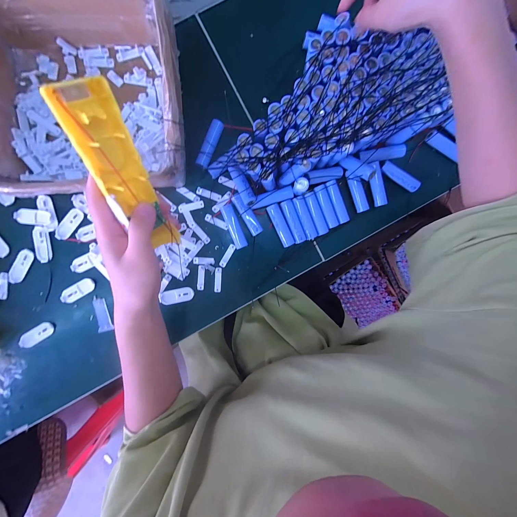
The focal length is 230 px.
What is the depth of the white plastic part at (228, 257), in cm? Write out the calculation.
Endpoints: (233, 244), (220, 267)
Real size: about 3.9 cm
Apparent size = sqrt((233 - 220)^2 + (267 - 244)^2) = 26 px
Distance = focal length * real size / apparent size = 230 * 3.9 / 26 = 34.5 cm
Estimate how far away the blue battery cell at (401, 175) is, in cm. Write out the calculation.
Endpoints: (383, 165), (418, 189)
Real size: about 6.7 cm
Apparent size = sqrt((418 - 383)^2 + (189 - 165)^2) = 42 px
Distance = focal length * real size / apparent size = 230 * 6.7 / 42 = 36.7 cm
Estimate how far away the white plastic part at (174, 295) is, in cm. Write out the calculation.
Endpoints: (159, 299), (194, 292)
Real size: about 5.3 cm
Apparent size = sqrt((194 - 159)^2 + (299 - 292)^2) = 36 px
Distance = focal length * real size / apparent size = 230 * 5.3 / 36 = 33.9 cm
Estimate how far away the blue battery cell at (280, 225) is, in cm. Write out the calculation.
Endpoints: (271, 205), (290, 246)
Real size: about 6.8 cm
Apparent size = sqrt((290 - 271)^2 + (246 - 205)^2) = 45 px
Distance = focal length * real size / apparent size = 230 * 6.8 / 45 = 34.8 cm
